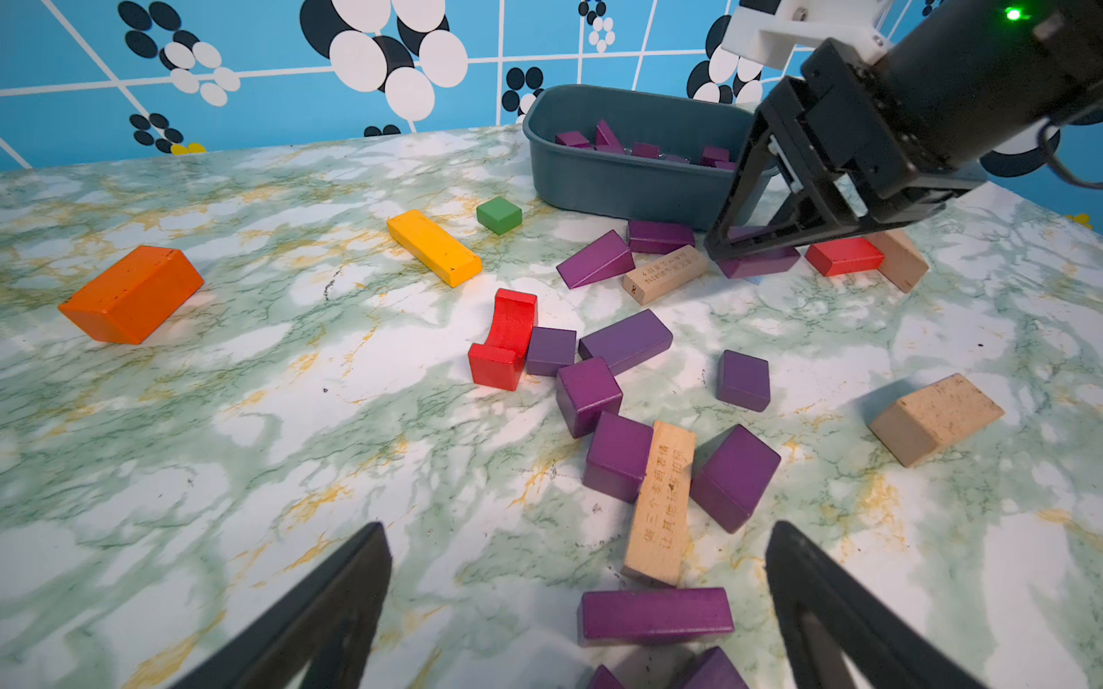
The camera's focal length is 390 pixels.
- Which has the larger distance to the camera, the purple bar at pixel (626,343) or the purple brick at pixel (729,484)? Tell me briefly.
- I think the purple bar.
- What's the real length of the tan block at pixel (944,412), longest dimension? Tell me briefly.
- Somewhere around 6.4 centimeters.
